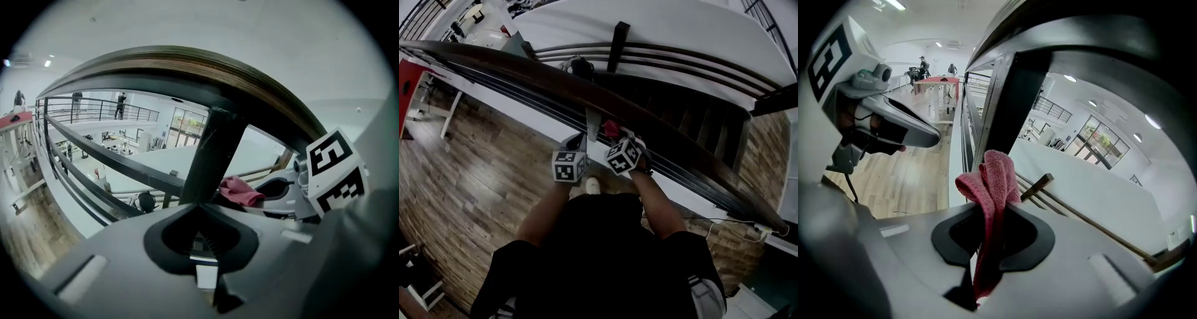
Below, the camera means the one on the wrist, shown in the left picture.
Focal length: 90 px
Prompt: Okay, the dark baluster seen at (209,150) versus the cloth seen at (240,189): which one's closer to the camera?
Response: dark baluster

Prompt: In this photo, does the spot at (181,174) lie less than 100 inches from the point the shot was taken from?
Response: Yes.

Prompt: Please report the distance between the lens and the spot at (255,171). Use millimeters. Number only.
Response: 1452

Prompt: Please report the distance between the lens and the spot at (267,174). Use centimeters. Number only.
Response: 148.0

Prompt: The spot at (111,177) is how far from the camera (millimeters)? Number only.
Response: 1967

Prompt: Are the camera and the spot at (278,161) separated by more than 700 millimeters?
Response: Yes.

